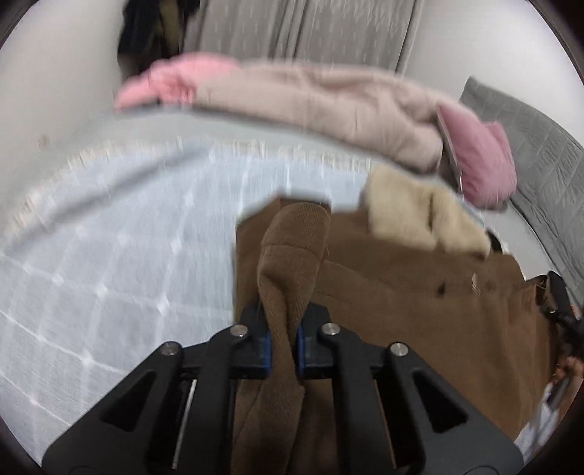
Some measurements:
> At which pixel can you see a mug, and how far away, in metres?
I can't find the mug in this picture.
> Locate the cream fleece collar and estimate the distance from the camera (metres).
(420, 216), 0.299 metres
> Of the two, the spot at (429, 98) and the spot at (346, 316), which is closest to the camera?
The spot at (346, 316)
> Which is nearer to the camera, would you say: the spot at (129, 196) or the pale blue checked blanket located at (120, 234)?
The pale blue checked blanket located at (120, 234)
